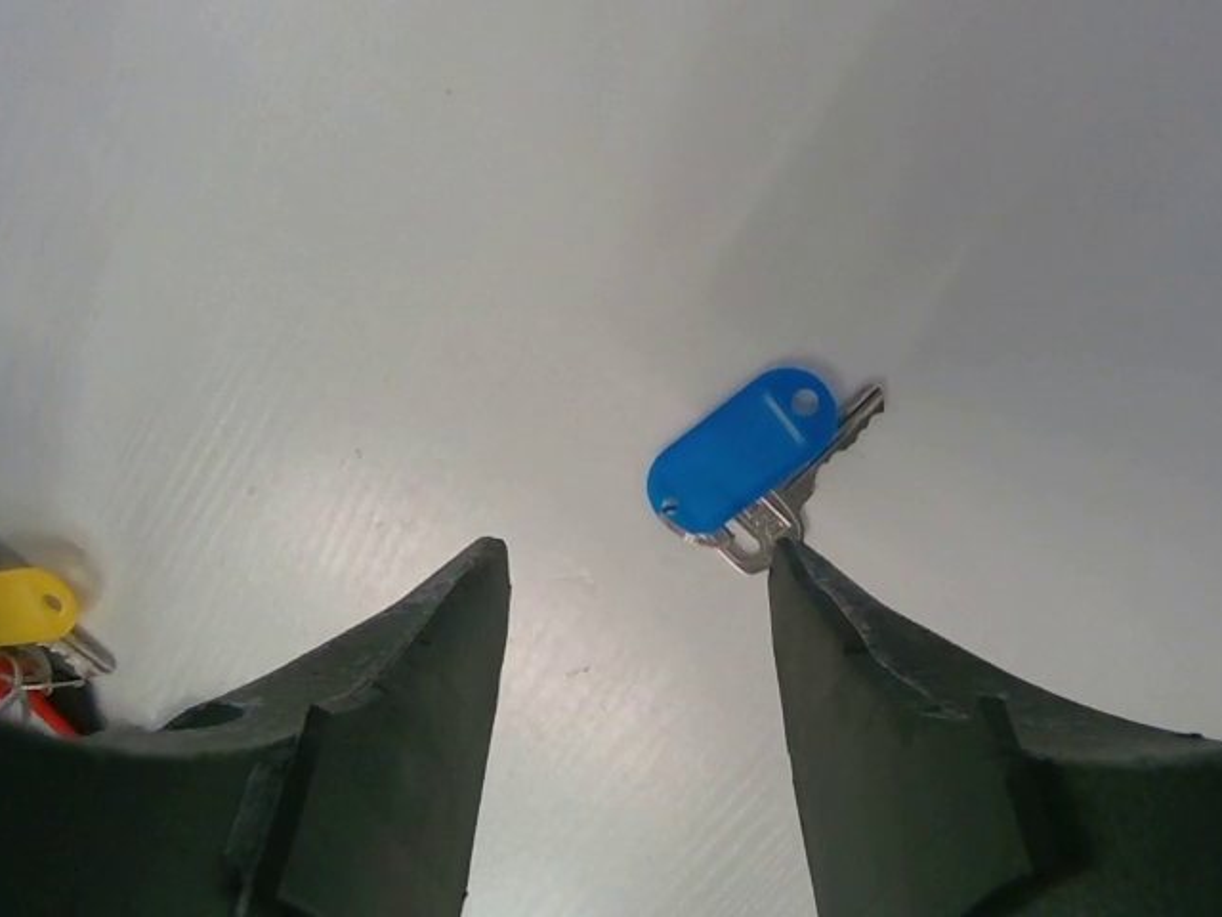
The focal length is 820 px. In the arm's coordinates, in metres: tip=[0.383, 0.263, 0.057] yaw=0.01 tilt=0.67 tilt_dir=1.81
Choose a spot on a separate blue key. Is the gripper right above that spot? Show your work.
Separate blue key: pixel (760, 438)
Where the gripper would land: (672, 487)
Gap right in the picture ≈ 0.020 m
Gap up in the picture ≈ 0.013 m
Picture right, in the arm's axes = (cos(yaw), sin(yaw)) = (cos(0.01), sin(0.01)) = (1.000, 0.010)
Picture up, in the arm's axes = (-sin(yaw), cos(yaw)) = (-0.010, 1.000)
Move = gap right · picture right + gap up · picture up = 0.020 · (1.000, 0.010) + 0.013 · (-0.010, 1.000) = (0.020, 0.013) m
Goal = tip + move = (0.383, 0.263) + (0.020, 0.013) = (0.403, 0.276) m
Distance to move = √(0.020² + 0.013²) = 0.024 m
Lined up (within 0.02 m)? 0.024 ≥ 0.02, so no
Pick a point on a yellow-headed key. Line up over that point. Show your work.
Yellow-headed key: pixel (6, 606)
Where the gripper would land: (672, 487)
Gap right in the picture ≈ -0.182 m
Gap up in the picture ≈ -0.040 m
Picture right, in the arm's axes = (cos(yaw), sin(yaw)) = (cos(0.01), sin(0.01)) = (1.000, 0.010)
Picture up, in the arm's axes = (-sin(yaw), cos(yaw)) = (-0.010, 1.000)
Move = gap right · picture right + gap up · picture up = -0.182 · (1.000, 0.010) + (-0.040) · (-0.010, 1.000) = (-0.182, -0.042) m
Goal = tip + move = (0.383, 0.263) + (-0.182, -0.042) = (0.201, 0.221) m
Distance to move = √((-0.182)² + (-0.042)²) = 0.187 m
Lined up already (within 0.02 m)? 0.187 ≥ 0.02, so no
